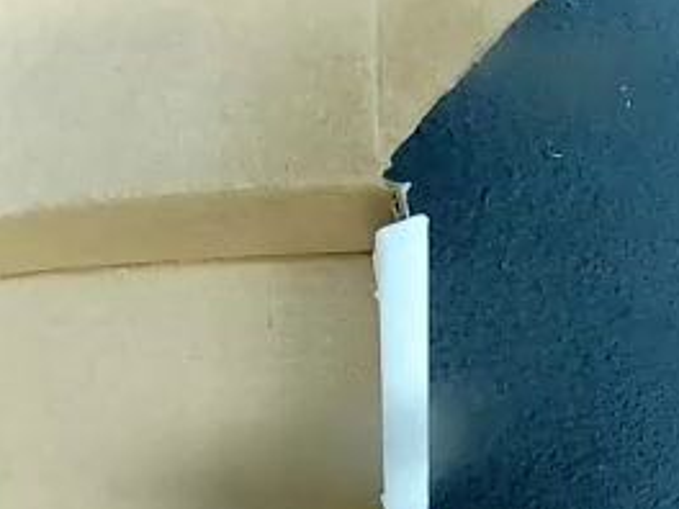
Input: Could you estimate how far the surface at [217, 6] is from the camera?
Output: 101 mm
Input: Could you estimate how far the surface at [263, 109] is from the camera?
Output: 101 mm
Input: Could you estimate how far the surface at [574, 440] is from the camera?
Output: 95 mm
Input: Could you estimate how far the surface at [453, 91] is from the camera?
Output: 102 mm
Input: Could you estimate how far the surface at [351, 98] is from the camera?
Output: 101 mm
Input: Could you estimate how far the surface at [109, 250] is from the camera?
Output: 101 mm
